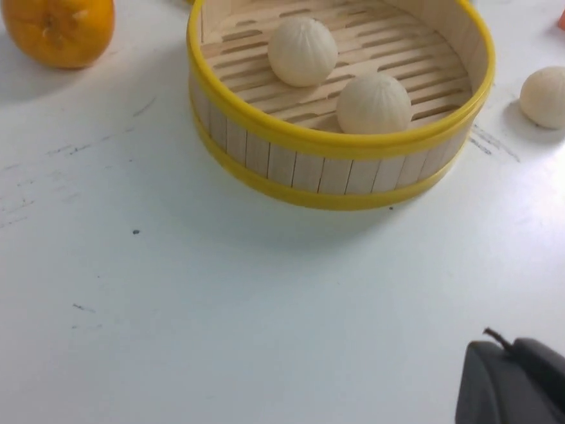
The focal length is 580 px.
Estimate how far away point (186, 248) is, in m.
0.384
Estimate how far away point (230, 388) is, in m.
0.331
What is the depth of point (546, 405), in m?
0.093
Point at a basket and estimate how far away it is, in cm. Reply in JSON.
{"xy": [341, 145], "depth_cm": 36.0}
